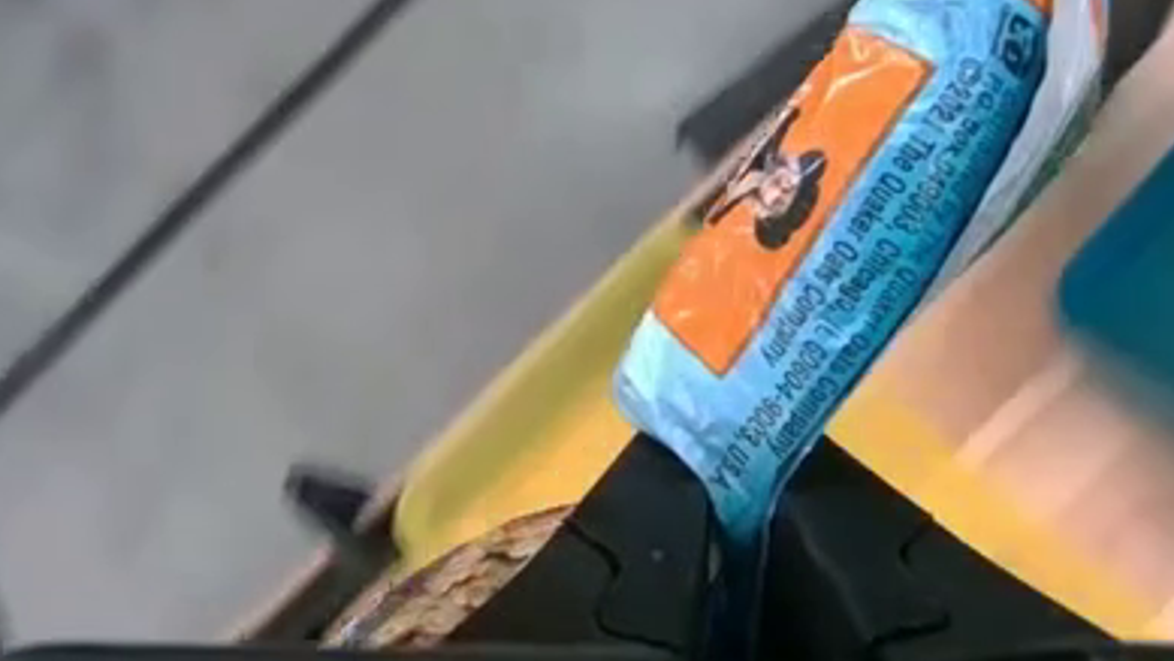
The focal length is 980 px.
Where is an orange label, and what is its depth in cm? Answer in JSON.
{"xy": [807, 155], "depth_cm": 8.6}
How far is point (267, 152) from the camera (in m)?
1.85
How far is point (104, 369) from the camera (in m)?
1.77
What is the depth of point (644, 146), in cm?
157.8
